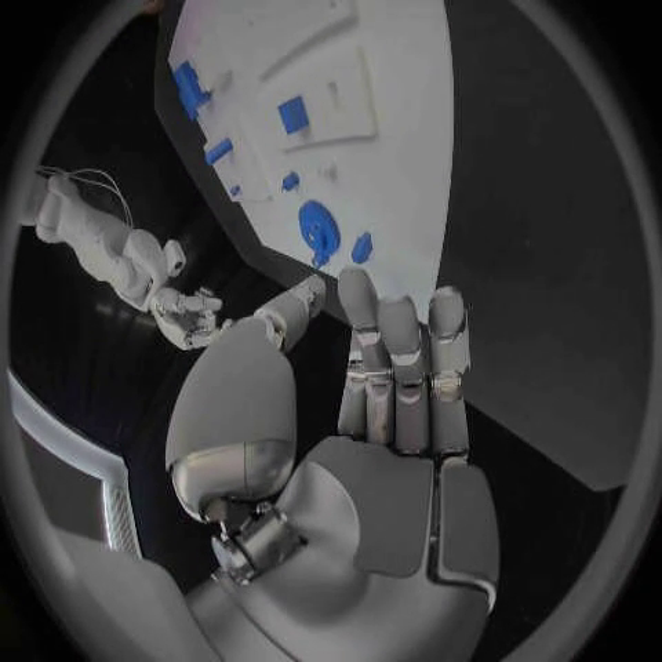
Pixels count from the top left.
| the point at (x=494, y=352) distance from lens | 6.7 inches |
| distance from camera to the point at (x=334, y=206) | 7.5 inches |
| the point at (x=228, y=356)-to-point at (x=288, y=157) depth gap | 4.1 inches |
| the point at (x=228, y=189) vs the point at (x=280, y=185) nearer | the point at (x=280, y=185) |
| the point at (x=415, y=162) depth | 4.1 inches |
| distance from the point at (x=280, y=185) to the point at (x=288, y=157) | 1.9 inches |
